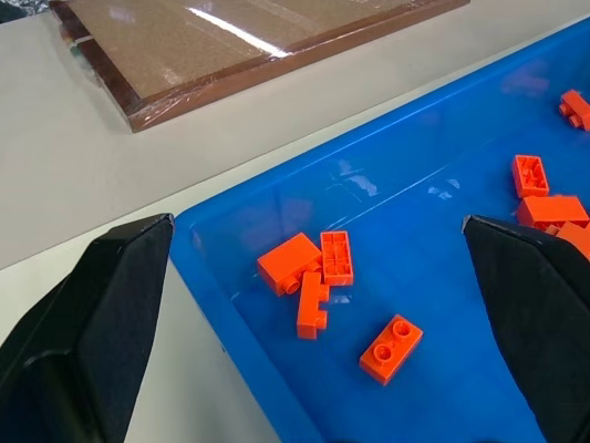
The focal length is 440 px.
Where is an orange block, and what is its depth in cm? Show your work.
Position in the image: (401, 336)
Endpoints: (370, 375), (410, 323)
Size in pixels = sqrt((410 - 370)^2 + (375 - 323)^2) = 66 px
Physical size: about 2.9 cm
Depth = focal length * physical size / size in pixels = 440 * 2.9 / 66 = 19.3 cm
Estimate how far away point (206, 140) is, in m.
0.32
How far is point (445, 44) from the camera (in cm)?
38.3
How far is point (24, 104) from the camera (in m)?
0.37
